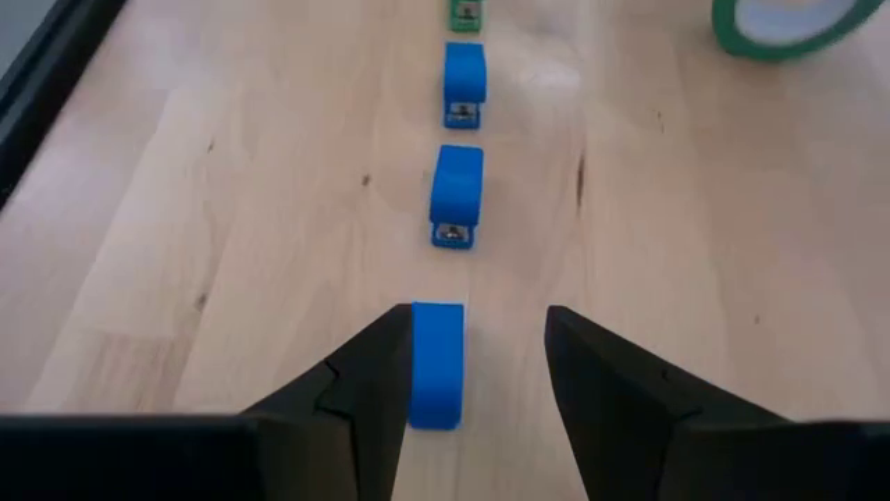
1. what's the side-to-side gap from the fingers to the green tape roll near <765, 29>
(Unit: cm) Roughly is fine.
Approximately 14 cm right.
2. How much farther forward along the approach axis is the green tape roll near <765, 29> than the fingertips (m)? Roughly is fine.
That'd be 0.13 m.
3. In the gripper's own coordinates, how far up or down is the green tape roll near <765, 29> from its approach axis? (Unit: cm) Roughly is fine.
Go 8 cm up.
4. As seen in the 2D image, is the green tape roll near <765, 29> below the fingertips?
No.
